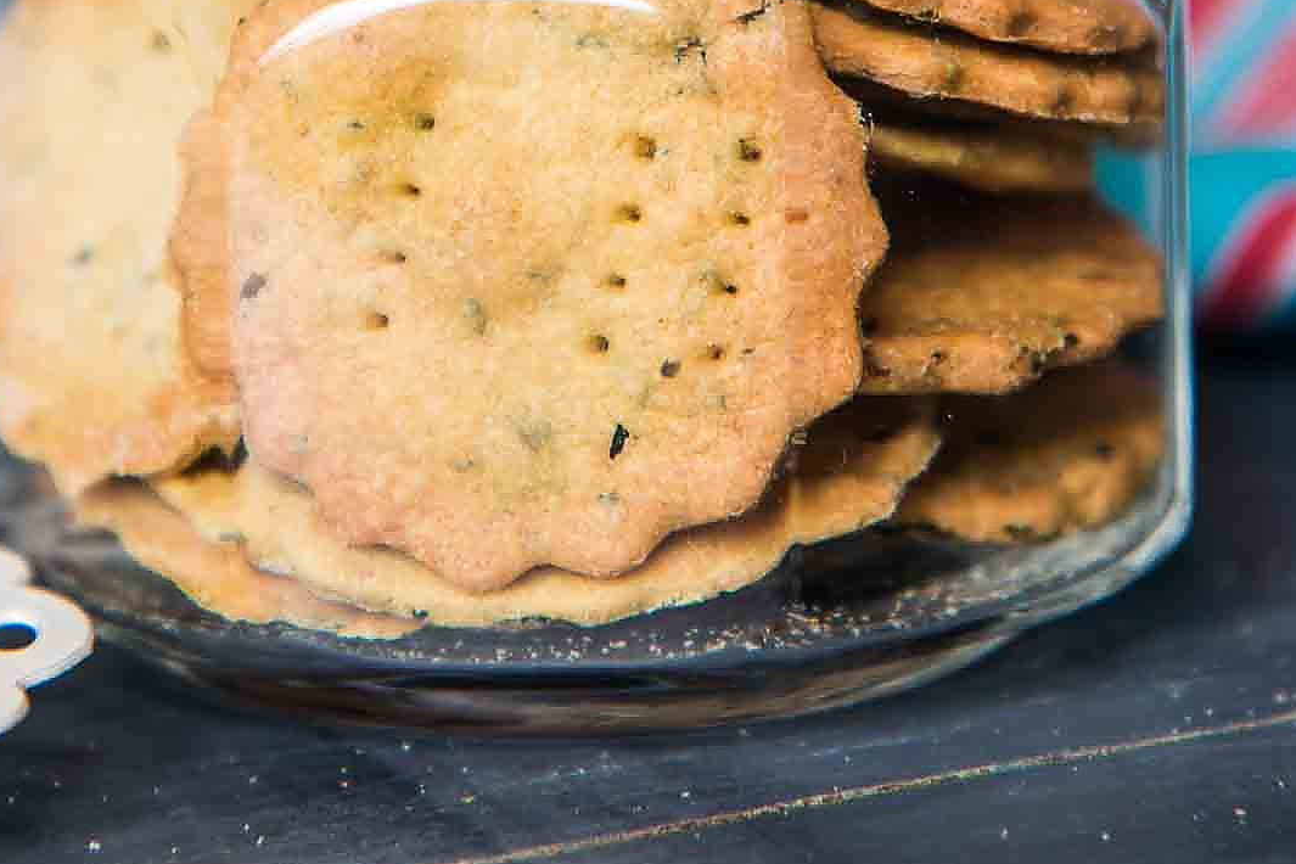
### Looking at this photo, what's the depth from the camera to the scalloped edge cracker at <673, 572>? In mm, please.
The camera is 316 mm from the scalloped edge cracker at <673, 572>.

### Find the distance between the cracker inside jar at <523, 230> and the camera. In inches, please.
The camera is 12.3 in from the cracker inside jar at <523, 230>.

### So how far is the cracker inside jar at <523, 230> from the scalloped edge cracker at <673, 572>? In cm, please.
It's about 3.0 cm.

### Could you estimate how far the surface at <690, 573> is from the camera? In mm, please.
The surface at <690, 573> sits about 317 mm away.

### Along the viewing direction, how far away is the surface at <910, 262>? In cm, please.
Roughly 32.1 cm.

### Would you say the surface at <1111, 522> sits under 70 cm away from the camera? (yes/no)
yes

